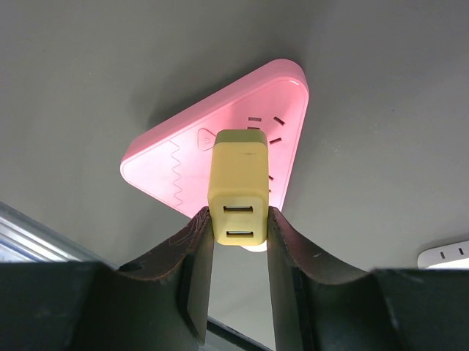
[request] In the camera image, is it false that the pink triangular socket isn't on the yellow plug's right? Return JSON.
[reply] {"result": "no"}
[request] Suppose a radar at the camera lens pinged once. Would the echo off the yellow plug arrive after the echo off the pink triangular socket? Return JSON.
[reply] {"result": "no"}
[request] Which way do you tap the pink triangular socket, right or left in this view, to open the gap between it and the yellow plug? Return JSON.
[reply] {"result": "left"}
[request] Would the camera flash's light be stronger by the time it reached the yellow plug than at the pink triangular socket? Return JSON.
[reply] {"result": "yes"}
